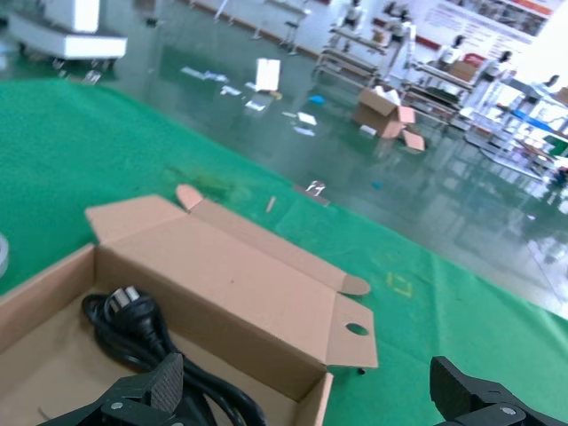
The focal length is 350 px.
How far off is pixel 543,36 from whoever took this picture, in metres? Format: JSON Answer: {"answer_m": 5.397}
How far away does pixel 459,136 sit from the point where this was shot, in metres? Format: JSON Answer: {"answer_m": 5.934}
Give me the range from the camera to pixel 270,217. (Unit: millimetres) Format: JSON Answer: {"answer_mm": 553}
